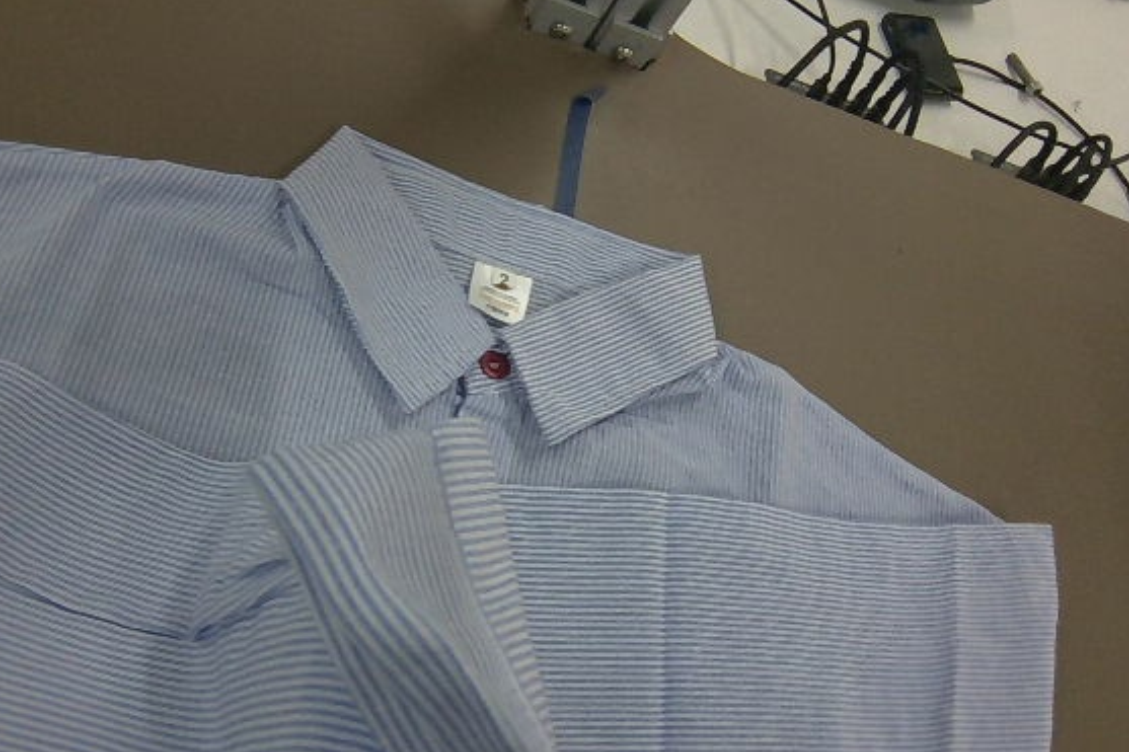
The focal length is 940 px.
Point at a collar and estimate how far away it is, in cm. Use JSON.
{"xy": [619, 325], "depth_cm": 39.1}
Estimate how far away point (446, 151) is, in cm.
40.6
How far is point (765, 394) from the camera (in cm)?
41.5
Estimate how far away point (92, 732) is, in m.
0.279
